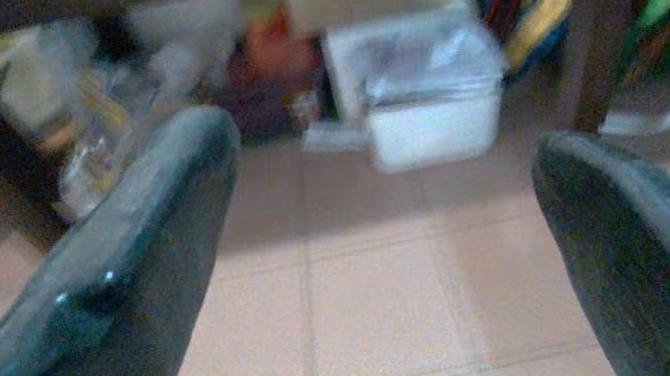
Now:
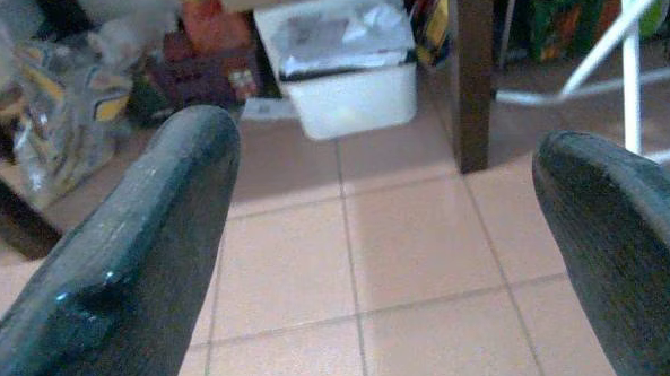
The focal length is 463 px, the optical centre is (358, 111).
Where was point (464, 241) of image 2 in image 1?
hidden
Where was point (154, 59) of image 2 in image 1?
[215, 83]
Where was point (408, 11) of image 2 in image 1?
hidden
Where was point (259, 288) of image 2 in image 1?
[352, 334]
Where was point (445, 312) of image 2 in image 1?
[567, 363]
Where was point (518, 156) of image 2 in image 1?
hidden
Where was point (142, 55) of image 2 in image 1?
[203, 80]
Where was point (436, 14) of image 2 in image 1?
[519, 39]
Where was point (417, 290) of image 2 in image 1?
[531, 337]
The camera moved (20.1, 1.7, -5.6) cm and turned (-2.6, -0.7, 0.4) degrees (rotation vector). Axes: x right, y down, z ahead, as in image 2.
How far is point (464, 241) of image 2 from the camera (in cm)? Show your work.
Match in image 1: hidden, so can't triangulate
Estimated depth ≈ 92.1 cm
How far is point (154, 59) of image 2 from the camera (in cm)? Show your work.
Match in image 1: (215, 83)
Lens distortion: small
With the camera's turn undone = (215, 83) rotated by (2.6, 0.7, -0.4) degrees = (220, 63)
Shift in x = 220 - 154 = 66 px
Pixels from centre = 220 - 358 = -138 px
Depth = (focal length * move right - pixels from centre * move ahead) / shift = (463 * 20.1 - (-138) * (-5.6)) / 66 = (9306.3 - 772.8) / 66 = 8533.5 / 66 = 129.3 cm
